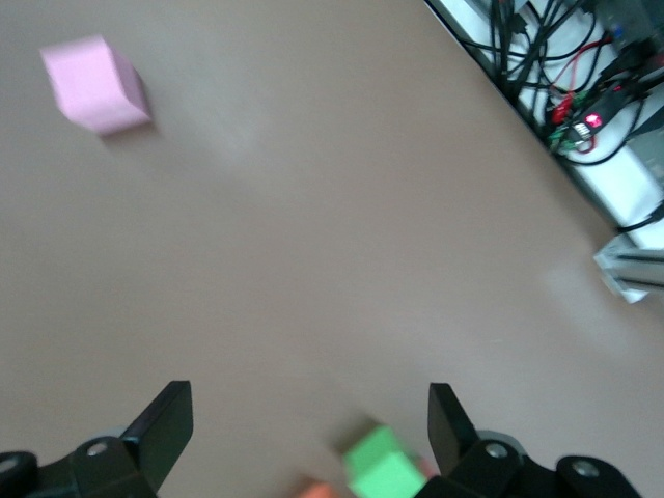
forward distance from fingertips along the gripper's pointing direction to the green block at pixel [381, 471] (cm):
25.0
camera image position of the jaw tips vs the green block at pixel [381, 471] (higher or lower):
higher
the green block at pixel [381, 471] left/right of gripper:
right
